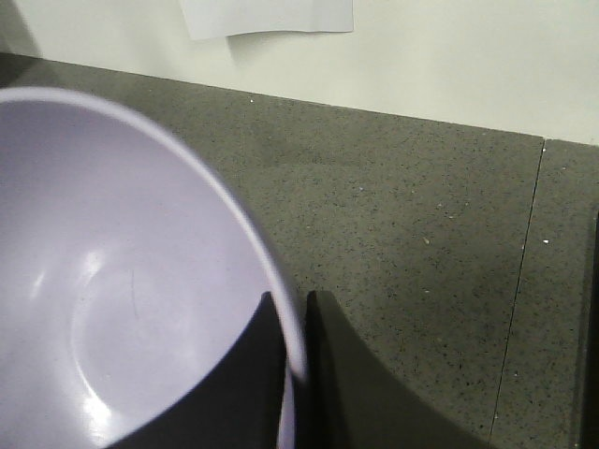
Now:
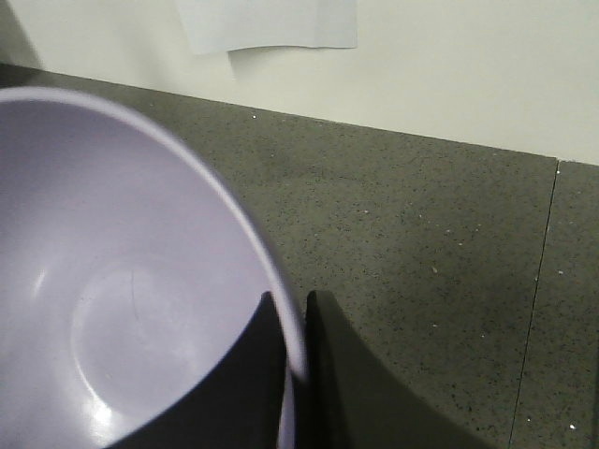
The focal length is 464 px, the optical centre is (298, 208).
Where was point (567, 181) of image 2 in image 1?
[552, 157]
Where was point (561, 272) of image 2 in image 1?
[546, 241]
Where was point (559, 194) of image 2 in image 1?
[544, 170]
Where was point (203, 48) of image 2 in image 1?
[203, 32]
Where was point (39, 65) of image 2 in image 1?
[38, 53]
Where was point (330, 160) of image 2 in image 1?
[326, 141]
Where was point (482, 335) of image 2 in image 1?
[472, 299]
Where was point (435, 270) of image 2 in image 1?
[427, 241]
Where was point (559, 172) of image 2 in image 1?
[545, 150]
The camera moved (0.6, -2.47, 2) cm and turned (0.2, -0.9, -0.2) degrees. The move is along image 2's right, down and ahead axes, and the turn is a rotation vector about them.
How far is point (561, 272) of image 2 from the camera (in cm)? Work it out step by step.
Match in image 1: (546, 241)
Lens distortion: small
Without the rotation = (546, 241) rotated by (-0.2, 0.9, 0.2) degrees = (555, 244)
Parallax in y = 244 - 272 = -28 px
Pixels from centre = 244 - 208 = 36 px
Depth = (focal length × move down - pixels from centre × move ahead) / parallax = (464 × (-2.47) - 36 × 2) / (-28) = (-1146.08 - 72) / (-28) = -1218.08 / (-28) = 43.5 cm
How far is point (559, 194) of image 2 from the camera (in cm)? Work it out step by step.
Match in image 1: (544, 170)
Lens distortion: small
Without the rotation = (544, 170) rotated by (-0.2, 0.9, 0.2) degrees = (553, 172)
Parallax in y = 172 - 194 = -22 px
Pixels from centre = 172 - 208 = -36 px
Depth = (focal length × move down - pixels from centre × move ahead) / parallax = (464 × (-2.47) - (-36) × 2) / (-22) = (-1146.08 - (-72)) / (-22) = -1074.08 / (-22) = 48.8 cm
